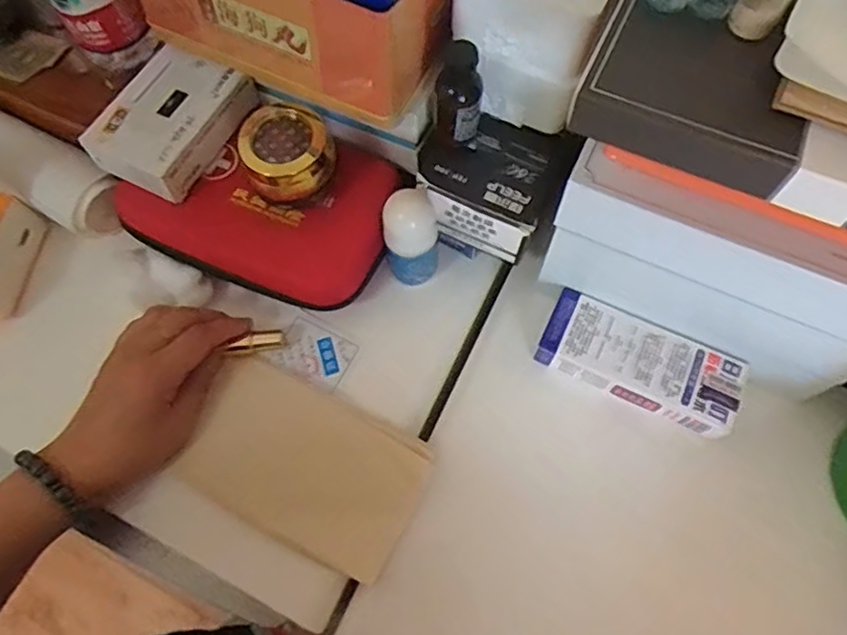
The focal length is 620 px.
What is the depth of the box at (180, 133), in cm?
46.7
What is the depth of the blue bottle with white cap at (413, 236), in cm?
45.1
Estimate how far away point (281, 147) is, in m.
0.410
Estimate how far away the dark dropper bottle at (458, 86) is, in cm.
40.3
